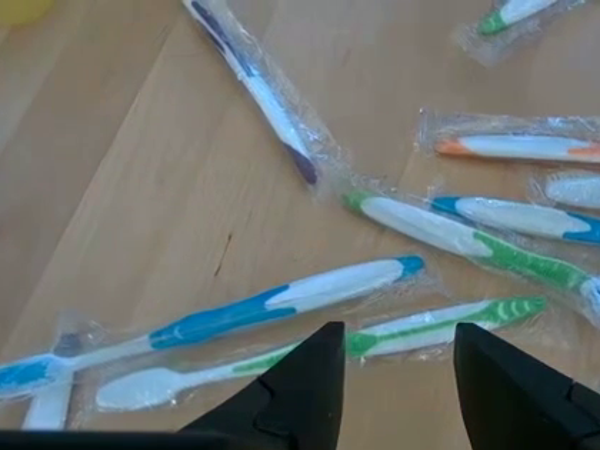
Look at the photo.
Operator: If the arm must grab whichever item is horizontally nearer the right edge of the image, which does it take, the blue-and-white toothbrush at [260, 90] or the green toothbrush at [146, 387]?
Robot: the blue-and-white toothbrush
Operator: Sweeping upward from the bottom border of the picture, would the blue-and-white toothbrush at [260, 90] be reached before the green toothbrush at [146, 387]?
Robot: no
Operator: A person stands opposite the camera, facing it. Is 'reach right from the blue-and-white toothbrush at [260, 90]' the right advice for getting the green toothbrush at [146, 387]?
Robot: yes
